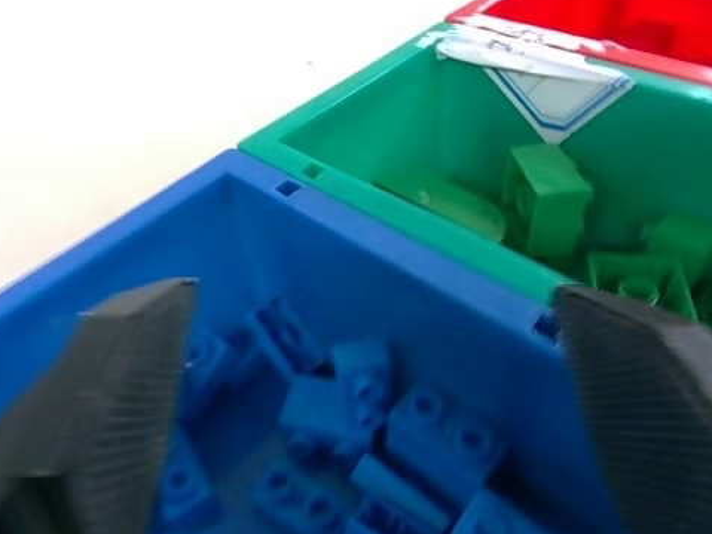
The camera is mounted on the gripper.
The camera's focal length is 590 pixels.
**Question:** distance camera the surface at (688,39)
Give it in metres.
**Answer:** 0.310 metres

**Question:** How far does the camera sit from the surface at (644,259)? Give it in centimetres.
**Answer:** 22.2 centimetres

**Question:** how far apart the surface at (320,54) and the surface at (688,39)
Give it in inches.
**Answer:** 9.4 inches

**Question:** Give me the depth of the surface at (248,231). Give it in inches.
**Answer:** 8.4 inches

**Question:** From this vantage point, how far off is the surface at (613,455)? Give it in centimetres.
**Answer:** 8.3 centimetres

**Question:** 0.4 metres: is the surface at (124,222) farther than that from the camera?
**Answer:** no

